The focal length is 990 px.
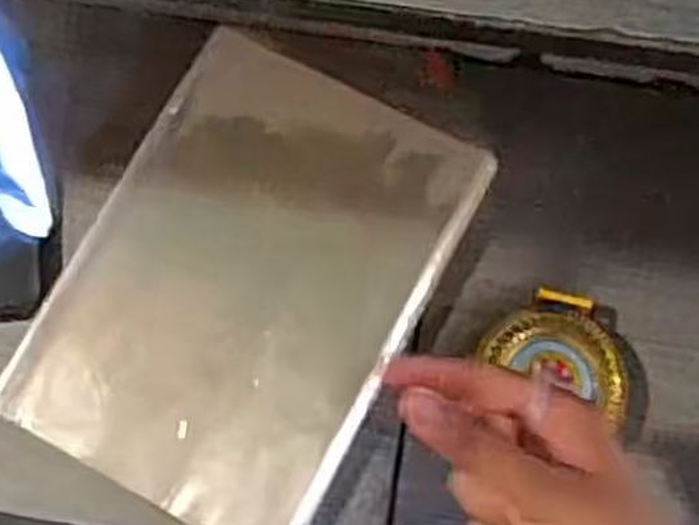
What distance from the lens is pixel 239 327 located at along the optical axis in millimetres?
547

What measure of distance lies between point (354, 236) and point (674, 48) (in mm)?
284

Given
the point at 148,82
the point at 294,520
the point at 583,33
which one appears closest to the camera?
the point at 583,33

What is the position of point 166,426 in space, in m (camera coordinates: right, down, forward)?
(-0.098, 0.088, 0.532)

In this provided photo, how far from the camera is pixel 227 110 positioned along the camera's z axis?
0.568 m

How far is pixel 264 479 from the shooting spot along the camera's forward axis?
52.4 cm

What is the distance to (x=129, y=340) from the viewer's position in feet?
1.774

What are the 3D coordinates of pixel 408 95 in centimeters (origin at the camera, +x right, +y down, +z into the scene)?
(3.4, -9.6, 56.7)

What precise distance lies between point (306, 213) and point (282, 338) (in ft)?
0.239

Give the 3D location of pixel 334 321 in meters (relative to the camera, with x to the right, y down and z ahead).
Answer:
(-0.008, 0.032, 0.545)

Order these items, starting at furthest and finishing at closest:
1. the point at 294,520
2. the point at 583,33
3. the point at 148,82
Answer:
the point at 148,82 → the point at 294,520 → the point at 583,33

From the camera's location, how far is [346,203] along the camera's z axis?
0.561 metres

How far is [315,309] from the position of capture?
54.8 cm

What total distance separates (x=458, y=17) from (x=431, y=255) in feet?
0.867

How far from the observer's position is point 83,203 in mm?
575

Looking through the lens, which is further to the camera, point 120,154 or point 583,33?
point 120,154

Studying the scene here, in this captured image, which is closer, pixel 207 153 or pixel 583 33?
pixel 583 33

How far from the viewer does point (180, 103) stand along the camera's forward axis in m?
0.569

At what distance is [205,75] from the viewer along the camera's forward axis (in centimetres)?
56.9

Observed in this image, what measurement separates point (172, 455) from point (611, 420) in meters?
0.236

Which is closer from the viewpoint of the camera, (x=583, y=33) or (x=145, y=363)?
(x=583, y=33)

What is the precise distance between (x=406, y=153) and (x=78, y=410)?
9.08 inches

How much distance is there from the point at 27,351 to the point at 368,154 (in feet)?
0.719
